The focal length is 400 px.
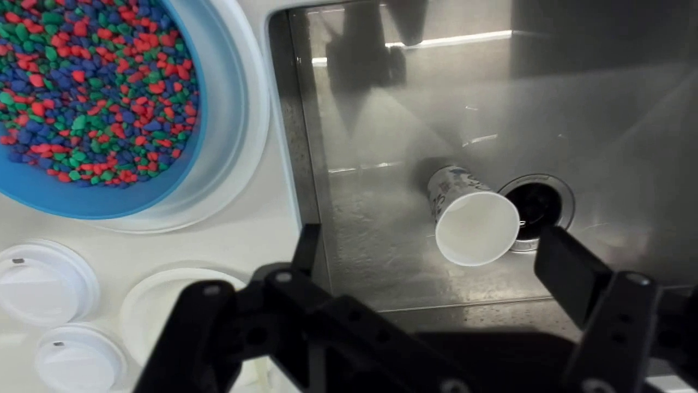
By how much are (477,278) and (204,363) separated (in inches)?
21.58

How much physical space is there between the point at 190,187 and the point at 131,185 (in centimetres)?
4.5

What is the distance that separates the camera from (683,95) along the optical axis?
47.4cm

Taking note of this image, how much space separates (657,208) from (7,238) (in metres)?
0.740

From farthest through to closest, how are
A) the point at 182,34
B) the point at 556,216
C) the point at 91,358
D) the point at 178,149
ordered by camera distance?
1. the point at 556,216
2. the point at 91,358
3. the point at 178,149
4. the point at 182,34

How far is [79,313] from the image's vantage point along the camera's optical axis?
1.227ft

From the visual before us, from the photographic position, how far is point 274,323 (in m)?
0.114

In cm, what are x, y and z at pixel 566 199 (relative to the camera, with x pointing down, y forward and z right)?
(0.2, 53.6, 28.7)

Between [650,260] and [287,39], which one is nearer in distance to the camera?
[287,39]

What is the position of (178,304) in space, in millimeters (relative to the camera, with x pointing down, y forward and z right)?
(27, 102, -44)

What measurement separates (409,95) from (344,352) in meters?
0.429

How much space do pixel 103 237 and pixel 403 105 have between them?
0.343 meters

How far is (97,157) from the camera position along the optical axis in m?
0.278

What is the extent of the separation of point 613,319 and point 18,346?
522mm

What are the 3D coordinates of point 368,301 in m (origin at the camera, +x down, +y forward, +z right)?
(0.153, 0.596, 0.024)

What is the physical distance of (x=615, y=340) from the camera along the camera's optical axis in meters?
0.084

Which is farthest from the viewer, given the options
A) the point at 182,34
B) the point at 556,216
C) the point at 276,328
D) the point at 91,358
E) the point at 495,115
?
the point at 556,216

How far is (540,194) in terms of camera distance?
0.533 m

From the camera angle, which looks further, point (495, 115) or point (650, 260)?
point (650, 260)

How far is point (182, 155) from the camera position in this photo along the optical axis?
27.0 centimetres

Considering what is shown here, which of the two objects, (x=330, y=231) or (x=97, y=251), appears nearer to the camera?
(x=97, y=251)

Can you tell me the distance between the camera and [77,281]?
0.359 meters

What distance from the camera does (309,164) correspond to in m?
0.502
